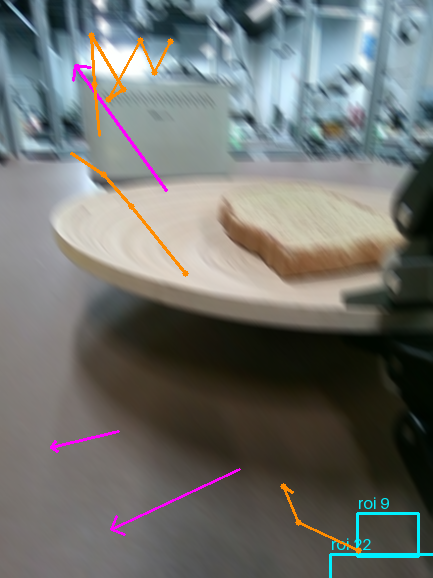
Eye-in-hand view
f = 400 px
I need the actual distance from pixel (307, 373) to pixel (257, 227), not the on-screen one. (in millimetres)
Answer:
About 114 mm.
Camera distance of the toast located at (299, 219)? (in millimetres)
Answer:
About 279 mm.
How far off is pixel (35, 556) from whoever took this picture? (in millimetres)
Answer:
About 109 mm.
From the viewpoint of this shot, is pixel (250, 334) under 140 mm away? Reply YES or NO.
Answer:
NO.
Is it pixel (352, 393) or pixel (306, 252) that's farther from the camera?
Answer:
Pixel (306, 252).
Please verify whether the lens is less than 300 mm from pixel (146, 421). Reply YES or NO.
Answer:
YES.
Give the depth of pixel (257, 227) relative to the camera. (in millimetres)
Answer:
About 264 mm.
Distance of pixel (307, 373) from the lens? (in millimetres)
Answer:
About 185 mm.
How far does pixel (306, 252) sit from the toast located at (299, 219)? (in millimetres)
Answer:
About 57 mm.
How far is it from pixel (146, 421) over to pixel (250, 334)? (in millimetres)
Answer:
About 83 mm.
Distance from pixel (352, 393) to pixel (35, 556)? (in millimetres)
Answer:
About 129 mm.
